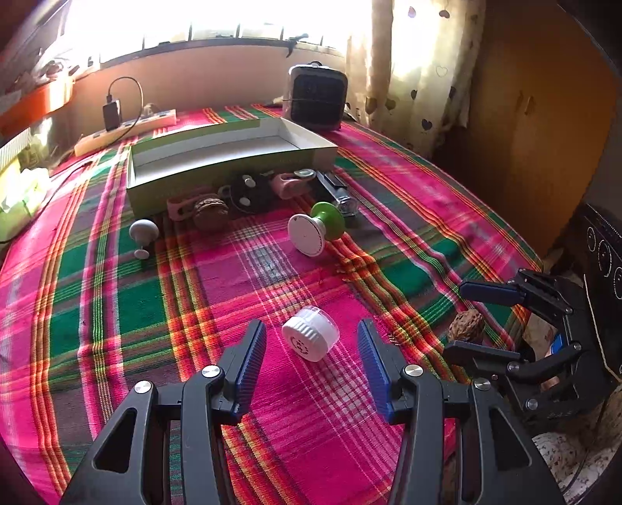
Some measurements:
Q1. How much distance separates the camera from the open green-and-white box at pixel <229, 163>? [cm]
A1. Approximately 20.4 cm

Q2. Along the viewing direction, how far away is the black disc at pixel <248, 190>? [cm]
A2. Approximately 20.4 cm

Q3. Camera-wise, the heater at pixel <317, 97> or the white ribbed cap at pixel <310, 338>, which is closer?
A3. The white ribbed cap

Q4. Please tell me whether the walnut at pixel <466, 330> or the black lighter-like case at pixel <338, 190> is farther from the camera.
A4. The black lighter-like case

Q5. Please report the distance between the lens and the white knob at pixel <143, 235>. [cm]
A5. Approximately 15.1 cm

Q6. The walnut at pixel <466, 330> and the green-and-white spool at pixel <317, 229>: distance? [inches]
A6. Approximately 4.8 in

